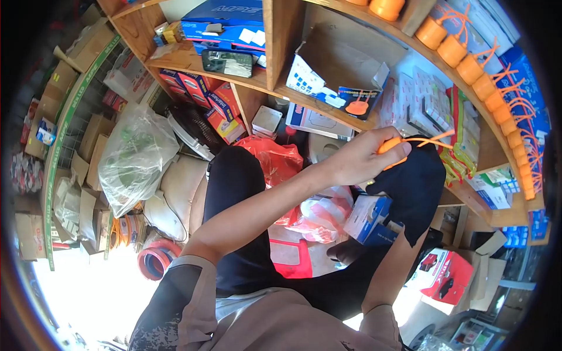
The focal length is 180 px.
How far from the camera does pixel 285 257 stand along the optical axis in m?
1.01

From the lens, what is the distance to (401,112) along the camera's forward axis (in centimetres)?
33.4

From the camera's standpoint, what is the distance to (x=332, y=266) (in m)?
0.98

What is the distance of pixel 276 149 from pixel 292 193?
41.8 cm

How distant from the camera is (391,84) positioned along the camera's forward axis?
381 mm

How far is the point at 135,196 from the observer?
638mm

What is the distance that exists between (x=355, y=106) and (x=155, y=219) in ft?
3.74

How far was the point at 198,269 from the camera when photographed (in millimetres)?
208

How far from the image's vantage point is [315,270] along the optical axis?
3.197ft

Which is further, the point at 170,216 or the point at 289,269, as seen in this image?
the point at 170,216

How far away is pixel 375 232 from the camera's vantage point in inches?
22.91

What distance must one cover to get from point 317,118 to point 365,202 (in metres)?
0.40

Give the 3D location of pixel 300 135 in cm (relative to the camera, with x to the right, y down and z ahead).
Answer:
(7.5, -16.9, 73.7)

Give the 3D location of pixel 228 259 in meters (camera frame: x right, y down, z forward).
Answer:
(-0.115, 0.179, 0.347)

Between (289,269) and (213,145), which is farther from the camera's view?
(213,145)

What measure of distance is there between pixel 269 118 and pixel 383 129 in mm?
668

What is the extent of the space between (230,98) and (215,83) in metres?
0.11

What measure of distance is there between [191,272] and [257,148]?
56.4 cm

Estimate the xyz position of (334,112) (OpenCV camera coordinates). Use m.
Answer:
(0.136, -0.166, 0.437)

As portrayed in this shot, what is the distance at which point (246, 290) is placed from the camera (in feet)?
1.25
